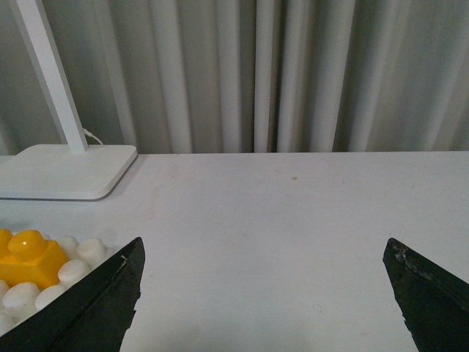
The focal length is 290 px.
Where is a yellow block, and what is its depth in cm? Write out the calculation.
Pixel: (30, 258)
Edges: (33, 281), (34, 229)
Apparent size = sqrt((34 - 33)^2 + (281 - 229)^2) = 52 px
Actual size ≈ 4.8 cm
Depth = focal length * actual size / apparent size = 290 * 4.8 / 52 = 26.8 cm
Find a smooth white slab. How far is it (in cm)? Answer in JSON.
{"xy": [266, 243], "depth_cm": 33.9}
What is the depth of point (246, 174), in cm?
47.6
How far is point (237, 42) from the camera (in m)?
0.47
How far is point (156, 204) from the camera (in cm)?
40.9
